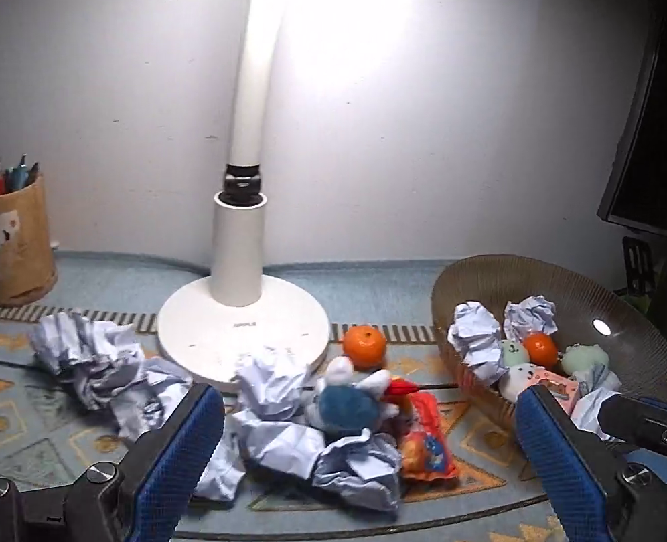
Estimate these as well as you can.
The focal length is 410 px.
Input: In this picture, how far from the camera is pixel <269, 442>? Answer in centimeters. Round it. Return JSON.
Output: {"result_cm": 23}
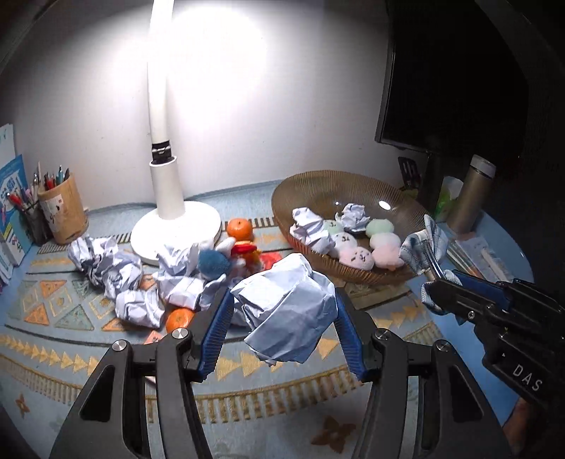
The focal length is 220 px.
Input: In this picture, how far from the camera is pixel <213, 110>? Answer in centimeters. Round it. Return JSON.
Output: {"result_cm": 32}
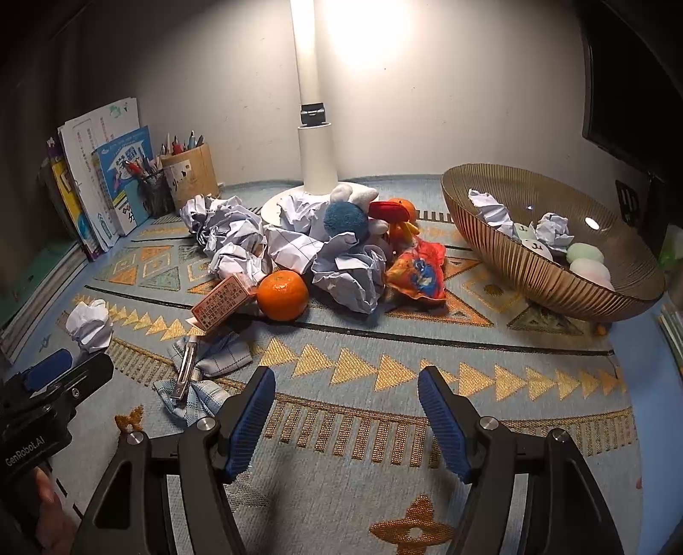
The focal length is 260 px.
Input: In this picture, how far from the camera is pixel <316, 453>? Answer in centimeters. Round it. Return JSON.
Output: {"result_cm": 13}
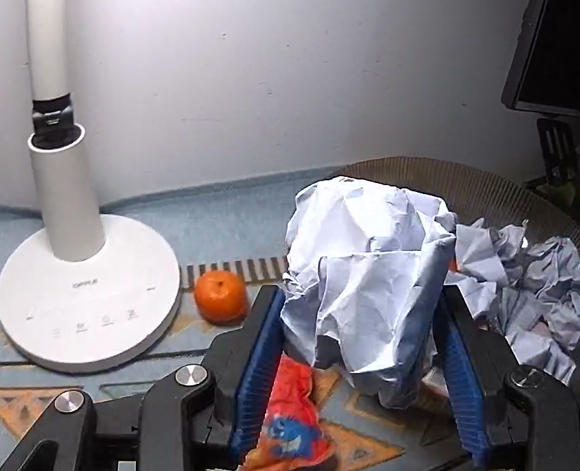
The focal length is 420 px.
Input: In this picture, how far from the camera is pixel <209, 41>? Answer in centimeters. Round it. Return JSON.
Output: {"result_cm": 32}
